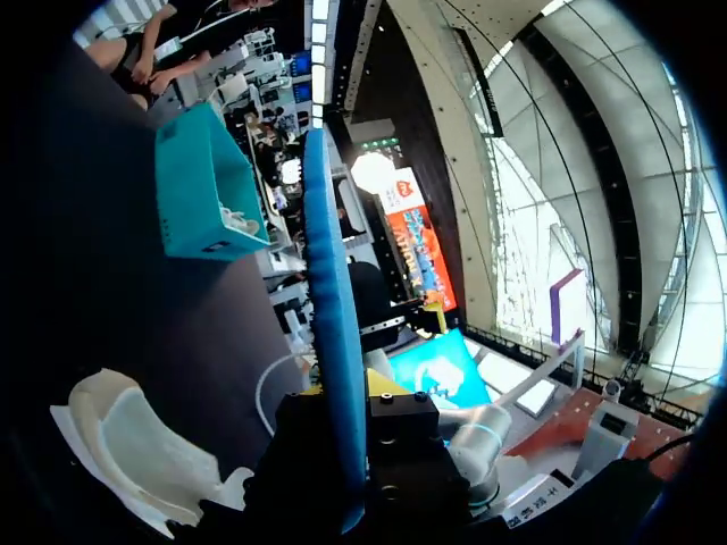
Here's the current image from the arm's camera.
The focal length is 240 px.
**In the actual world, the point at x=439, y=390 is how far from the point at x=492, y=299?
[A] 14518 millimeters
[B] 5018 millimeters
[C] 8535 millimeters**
B

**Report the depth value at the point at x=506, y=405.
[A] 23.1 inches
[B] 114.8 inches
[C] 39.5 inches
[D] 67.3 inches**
D

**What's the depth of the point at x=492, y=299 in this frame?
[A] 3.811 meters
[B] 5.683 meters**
B

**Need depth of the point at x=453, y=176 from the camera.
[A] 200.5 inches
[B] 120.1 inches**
A

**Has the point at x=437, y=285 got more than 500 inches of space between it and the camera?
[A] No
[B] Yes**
A

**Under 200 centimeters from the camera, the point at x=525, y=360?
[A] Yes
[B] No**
B

